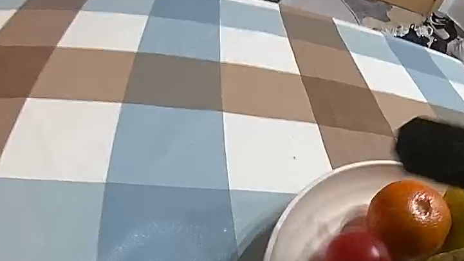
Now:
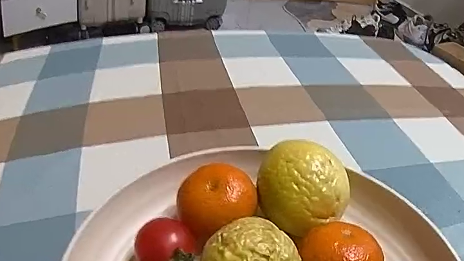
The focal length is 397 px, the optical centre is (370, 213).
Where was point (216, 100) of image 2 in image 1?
[357, 98]
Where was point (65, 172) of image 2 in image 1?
[203, 136]
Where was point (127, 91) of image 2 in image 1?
[261, 61]
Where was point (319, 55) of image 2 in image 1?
[434, 74]
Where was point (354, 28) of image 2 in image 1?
[413, 37]
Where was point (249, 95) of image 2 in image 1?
[385, 101]
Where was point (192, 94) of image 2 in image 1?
[332, 85]
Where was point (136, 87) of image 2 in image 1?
[270, 60]
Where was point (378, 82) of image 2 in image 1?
out of view
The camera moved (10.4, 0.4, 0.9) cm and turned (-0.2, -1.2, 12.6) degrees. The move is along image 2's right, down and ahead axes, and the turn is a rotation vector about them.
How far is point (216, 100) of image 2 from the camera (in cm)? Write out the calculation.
Match in image 1: (357, 98)
Lens distortion: too large to triangulate
Estimated depth ≈ 30.5 cm
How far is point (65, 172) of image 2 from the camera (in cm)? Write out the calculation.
Match in image 1: (203, 136)
Lens distortion: too large to triangulate
Estimated depth ≈ 20.4 cm
